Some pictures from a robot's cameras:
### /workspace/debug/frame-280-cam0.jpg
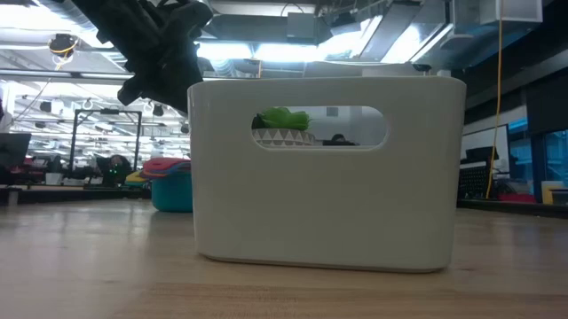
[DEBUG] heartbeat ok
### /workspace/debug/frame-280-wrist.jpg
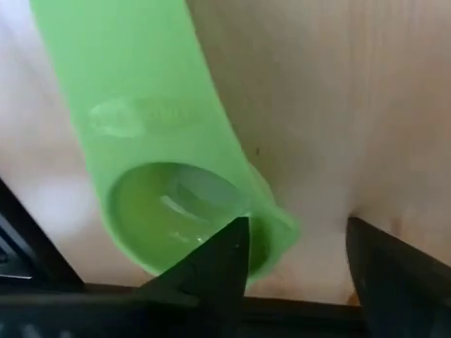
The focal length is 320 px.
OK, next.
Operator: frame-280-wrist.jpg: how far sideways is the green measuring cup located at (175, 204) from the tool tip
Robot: 0.043 m to the left
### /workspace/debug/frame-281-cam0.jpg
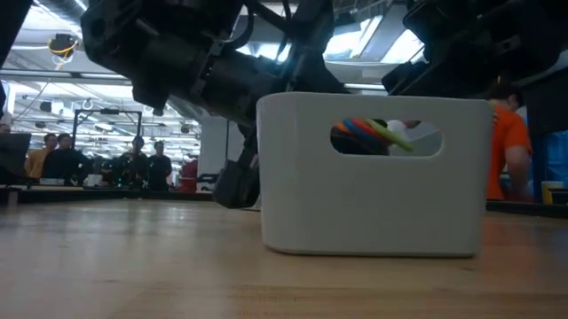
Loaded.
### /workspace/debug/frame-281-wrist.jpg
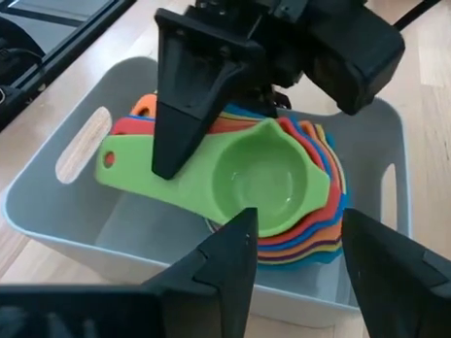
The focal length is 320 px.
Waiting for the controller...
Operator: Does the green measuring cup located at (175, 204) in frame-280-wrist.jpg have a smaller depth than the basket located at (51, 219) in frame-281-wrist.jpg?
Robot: yes
